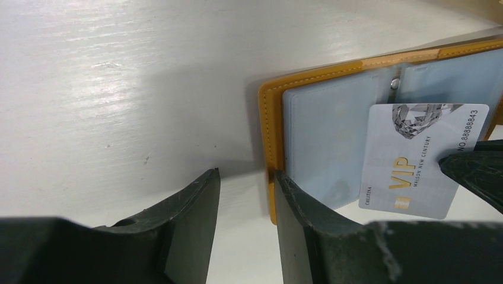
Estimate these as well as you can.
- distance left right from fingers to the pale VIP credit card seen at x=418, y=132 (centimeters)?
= right 9.7
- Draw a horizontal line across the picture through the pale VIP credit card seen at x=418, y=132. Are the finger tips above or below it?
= below
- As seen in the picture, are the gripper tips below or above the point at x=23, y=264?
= above
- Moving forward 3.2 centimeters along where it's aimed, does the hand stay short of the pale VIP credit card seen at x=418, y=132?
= no
